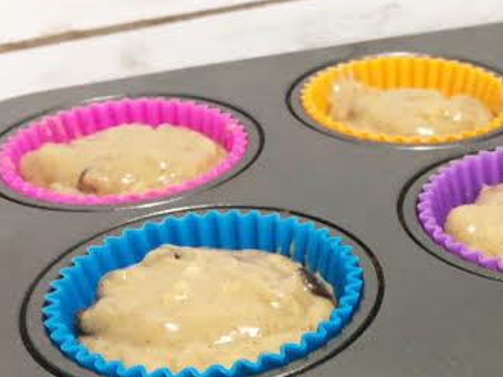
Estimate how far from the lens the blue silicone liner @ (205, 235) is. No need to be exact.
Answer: 12 inches.
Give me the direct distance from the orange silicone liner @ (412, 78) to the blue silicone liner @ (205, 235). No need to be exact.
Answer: It's about 4 inches.
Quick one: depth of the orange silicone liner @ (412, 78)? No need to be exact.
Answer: About 14 inches from the camera.
